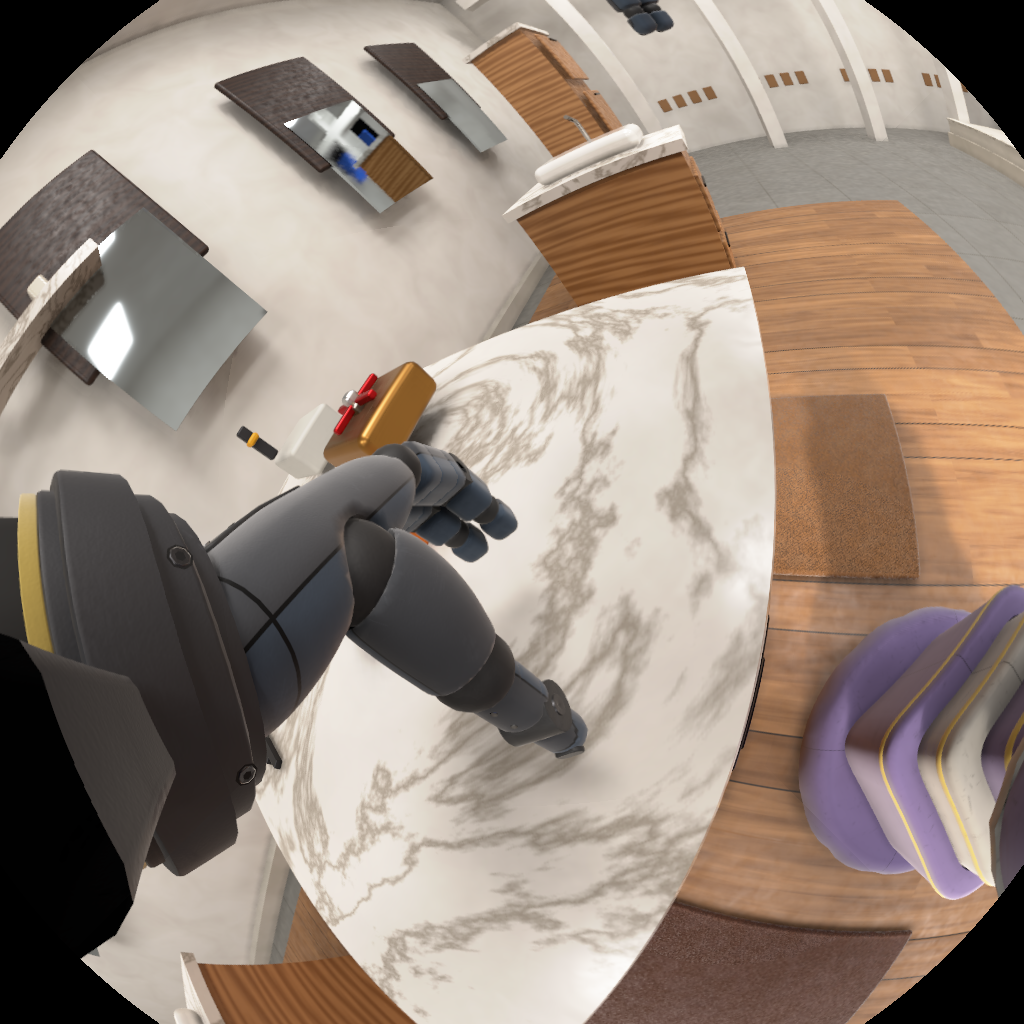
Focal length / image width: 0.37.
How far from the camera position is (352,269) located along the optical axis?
1.66 meters

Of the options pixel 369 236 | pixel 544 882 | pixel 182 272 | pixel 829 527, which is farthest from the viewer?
pixel 369 236

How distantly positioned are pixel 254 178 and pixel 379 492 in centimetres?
247.1

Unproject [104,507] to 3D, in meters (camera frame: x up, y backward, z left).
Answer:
(0.001, -0.025, 0.048)

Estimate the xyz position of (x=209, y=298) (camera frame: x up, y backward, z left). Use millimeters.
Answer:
(876, -1001, 1241)

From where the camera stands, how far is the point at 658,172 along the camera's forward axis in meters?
0.93

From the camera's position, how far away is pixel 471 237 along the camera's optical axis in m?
2.32

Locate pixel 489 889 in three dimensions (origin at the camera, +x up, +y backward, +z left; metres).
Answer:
(-0.203, -0.128, 0.012)

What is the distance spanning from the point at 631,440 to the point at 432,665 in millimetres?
202

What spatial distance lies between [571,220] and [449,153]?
2043 mm

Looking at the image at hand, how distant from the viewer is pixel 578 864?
11.8cm

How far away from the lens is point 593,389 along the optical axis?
0.924ft

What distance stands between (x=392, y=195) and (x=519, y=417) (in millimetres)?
2315

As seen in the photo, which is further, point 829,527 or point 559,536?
point 829,527

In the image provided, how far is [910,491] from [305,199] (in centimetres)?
291.2

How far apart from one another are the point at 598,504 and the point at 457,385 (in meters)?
0.29

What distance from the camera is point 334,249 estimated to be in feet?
5.12

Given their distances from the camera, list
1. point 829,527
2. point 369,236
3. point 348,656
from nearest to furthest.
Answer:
point 348,656 → point 829,527 → point 369,236

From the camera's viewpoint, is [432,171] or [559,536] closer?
[559,536]

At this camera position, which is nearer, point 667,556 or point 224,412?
point 667,556

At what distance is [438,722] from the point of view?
0.685ft

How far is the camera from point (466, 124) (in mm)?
1936

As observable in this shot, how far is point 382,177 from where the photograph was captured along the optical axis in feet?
4.96
